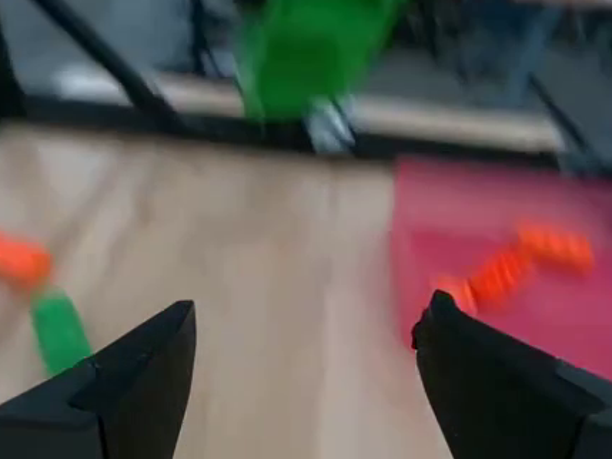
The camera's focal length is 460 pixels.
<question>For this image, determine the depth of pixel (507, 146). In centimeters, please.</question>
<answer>It's roughly 60.1 cm from the lens.</answer>
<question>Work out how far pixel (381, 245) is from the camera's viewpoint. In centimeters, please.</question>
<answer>44.3 cm or so.</answer>
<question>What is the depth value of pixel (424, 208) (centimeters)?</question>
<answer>Depth: 46.0 cm.</answer>
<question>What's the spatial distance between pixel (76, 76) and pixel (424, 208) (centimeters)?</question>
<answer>Best guess: 52.0 cm.</answer>
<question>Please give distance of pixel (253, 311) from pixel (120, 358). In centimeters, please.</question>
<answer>The distance is about 29.4 cm.</answer>
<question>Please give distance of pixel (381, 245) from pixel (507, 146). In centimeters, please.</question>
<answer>Approximately 26.6 cm.</answer>
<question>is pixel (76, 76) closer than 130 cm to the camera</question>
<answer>Yes</answer>
